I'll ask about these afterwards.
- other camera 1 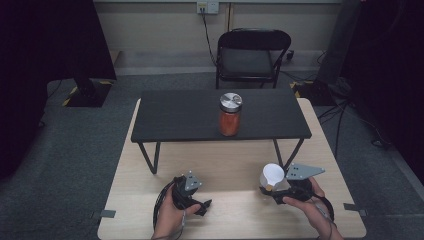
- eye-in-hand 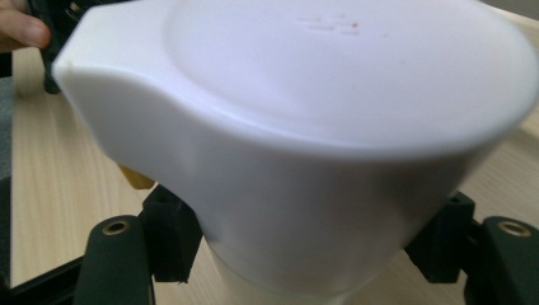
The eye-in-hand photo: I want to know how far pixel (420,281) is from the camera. Roughly 159mm
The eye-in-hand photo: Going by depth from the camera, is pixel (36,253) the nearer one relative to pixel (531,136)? Yes
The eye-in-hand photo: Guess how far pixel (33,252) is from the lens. Roughly 168mm
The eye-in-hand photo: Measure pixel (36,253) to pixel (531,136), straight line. Roughly 373mm
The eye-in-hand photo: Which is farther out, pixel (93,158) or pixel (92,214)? Pixel (93,158)
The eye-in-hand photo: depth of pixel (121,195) Roughly 199mm
